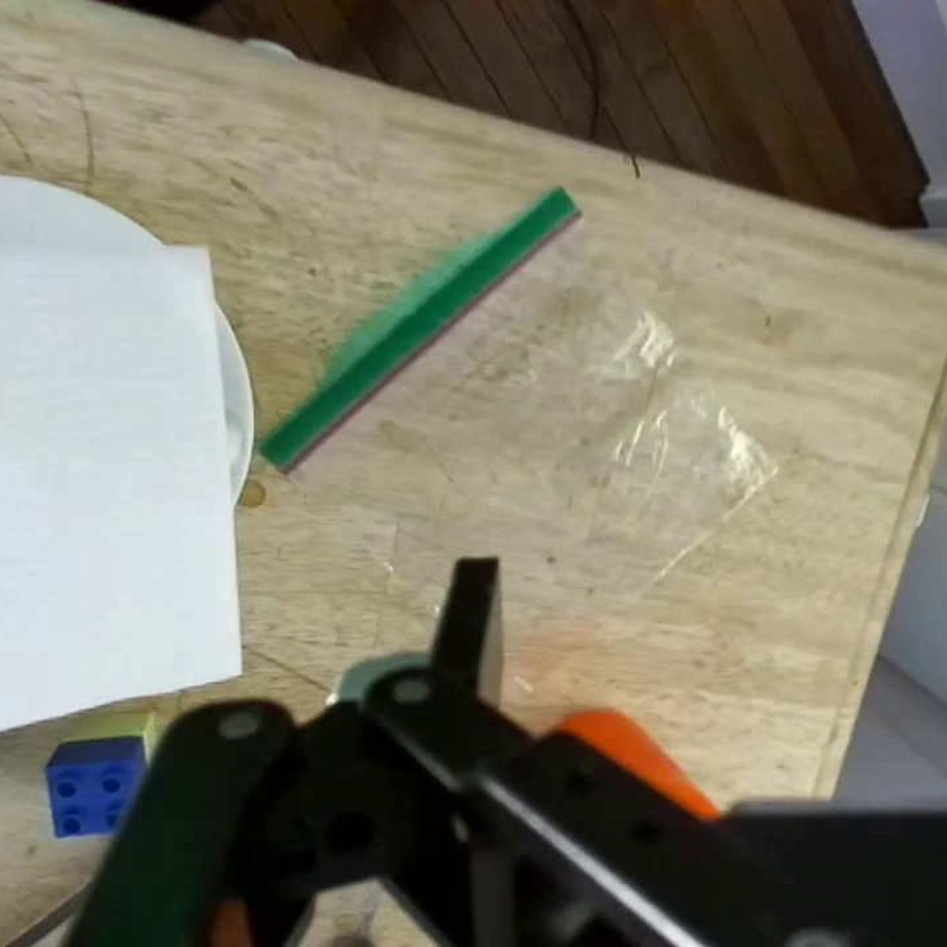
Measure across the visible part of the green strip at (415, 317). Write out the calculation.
Physical span ≈ 16.6 cm
Endpoints: (261, 452), (561, 190)
Span in the image = √((561 − 261)² + (452 − 190)²) = 398 px
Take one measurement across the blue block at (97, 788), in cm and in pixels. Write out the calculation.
Physical span ≈ 3.6 cm
Endpoints: (93, 739), (102, 833)
Span in the image = √((102 − 93)² + (833 − 739)²) = 94 px
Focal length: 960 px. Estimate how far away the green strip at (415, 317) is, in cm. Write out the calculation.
Distance from the camera = focal length × physical span / span in the image = 960 × 16.6 / 398 = 40.0 cm
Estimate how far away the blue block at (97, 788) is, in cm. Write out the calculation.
Distance from the camera = focal length × physical span / span in the image = 960 × 3.6 / 94 = 36.8 cm
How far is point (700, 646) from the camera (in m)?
0.470
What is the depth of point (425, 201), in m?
0.394
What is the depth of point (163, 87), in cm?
36.2
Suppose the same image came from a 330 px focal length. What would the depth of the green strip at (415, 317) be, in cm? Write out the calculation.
Distance from the camera = focal length × physical span / span in the image = 330 × 16.6 / 398 = 13.8 cm
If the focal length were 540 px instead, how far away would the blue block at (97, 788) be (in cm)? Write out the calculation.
Distance from the camera = focal length × physical span / span in the image = 540 × 3.6 / 94 = 20.7 cm
